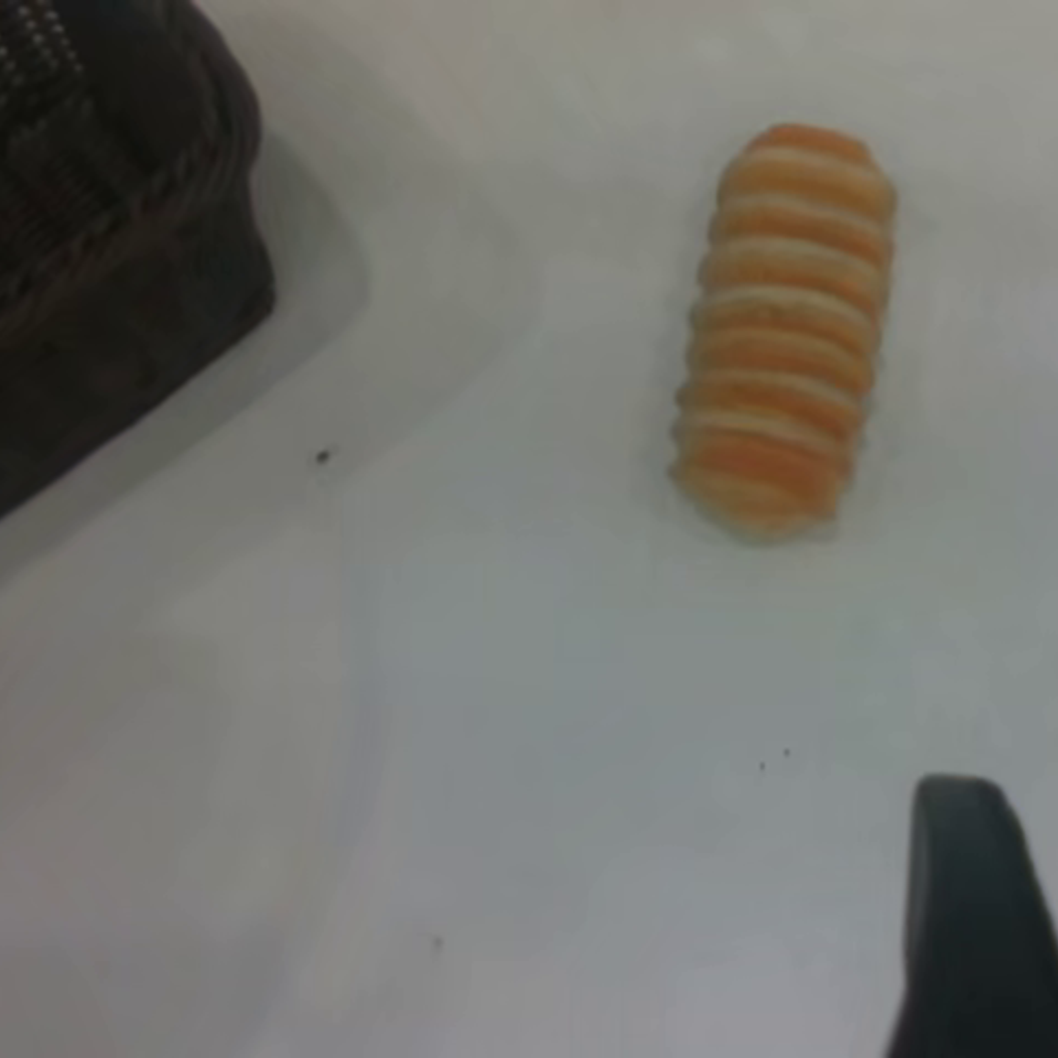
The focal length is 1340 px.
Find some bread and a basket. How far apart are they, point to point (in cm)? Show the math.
Bread: pixel (783, 331), depth ≈ 42.4 cm
Basket: pixel (100, 243), depth ≈ 39.9 cm
Offset across the image ≈ 20.5 cm
Depth offset = 42.4 − 39.9 = 2.5 cm
Total distance = √(offset across the image² + depth offset²) = √(20.5² + 2.5²) = 20.7 cm
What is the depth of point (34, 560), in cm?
46.9
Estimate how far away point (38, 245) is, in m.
0.501
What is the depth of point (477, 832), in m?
0.417
